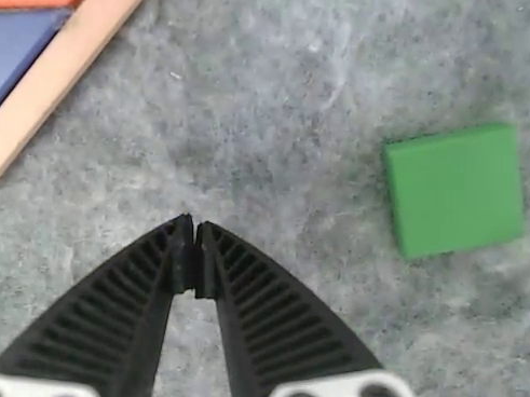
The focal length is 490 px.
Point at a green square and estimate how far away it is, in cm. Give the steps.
Position in the image: (454, 189)
Edges: (391, 200), (520, 179)
Span in pixels = sqrt((520 - 391)**2 + (200 - 179)**2) = 131 px
Real span ~ 3.7 cm
Distance = focal length * real span / span in pixels = 490 * 3.7 / 131 = 13.8 cm
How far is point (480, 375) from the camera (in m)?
0.169
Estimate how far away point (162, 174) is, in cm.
14.5
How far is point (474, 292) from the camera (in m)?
0.162
